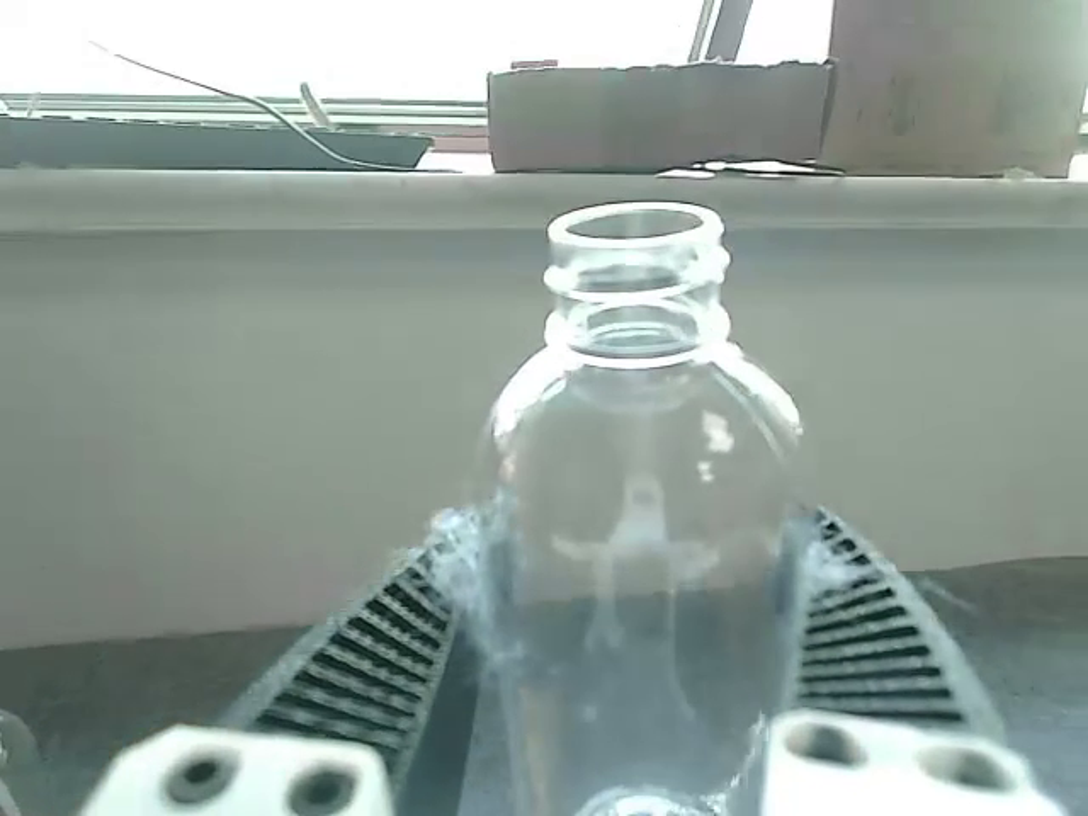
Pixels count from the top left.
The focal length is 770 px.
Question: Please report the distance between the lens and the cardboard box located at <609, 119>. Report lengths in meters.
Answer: 0.399 m

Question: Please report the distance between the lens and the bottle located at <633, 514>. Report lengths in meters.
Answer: 0.115 m

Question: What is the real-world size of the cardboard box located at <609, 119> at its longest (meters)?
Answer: 0.174 m

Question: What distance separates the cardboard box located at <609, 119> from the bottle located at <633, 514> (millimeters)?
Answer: 329 mm

